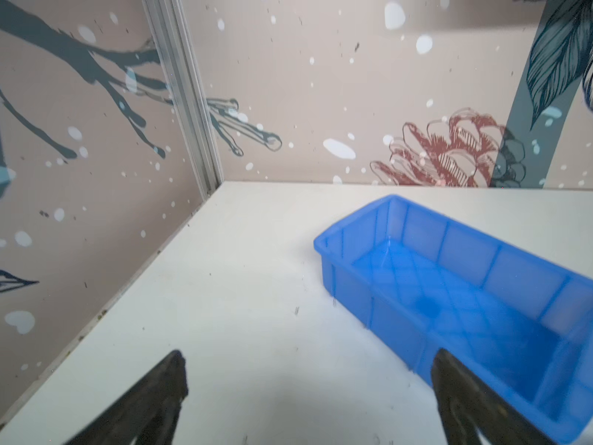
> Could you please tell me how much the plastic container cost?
I'm afraid the photo can't tell me what the container cost.
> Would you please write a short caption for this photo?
An empty blue plastic bin rests on a white surface in front of walls with a botanical pattern.
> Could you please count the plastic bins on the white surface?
There is one plastic bin on the white surface.
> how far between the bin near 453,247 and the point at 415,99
around 27.1 cm
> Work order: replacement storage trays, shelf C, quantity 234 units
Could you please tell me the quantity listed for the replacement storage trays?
234 units
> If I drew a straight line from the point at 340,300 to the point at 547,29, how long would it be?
around 46.3 cm
